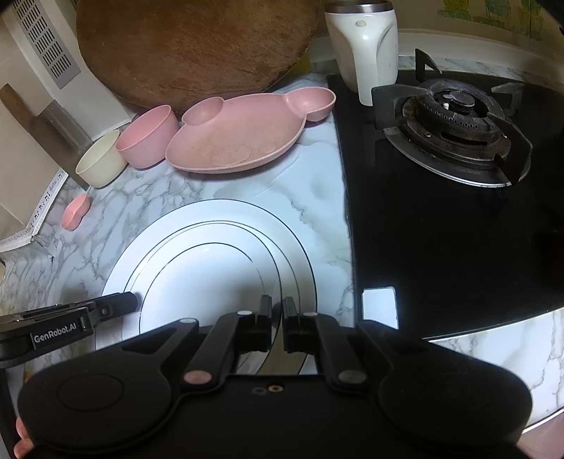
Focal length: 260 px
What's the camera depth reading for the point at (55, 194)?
14.4 inches
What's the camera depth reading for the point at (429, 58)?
9.3 inches
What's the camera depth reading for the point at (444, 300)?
6.2 inches
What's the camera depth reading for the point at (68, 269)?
12.6 inches
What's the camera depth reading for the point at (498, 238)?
6.5 inches
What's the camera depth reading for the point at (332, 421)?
1.7 inches
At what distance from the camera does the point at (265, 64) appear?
13.5 inches
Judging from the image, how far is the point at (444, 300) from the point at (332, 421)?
6.3 inches
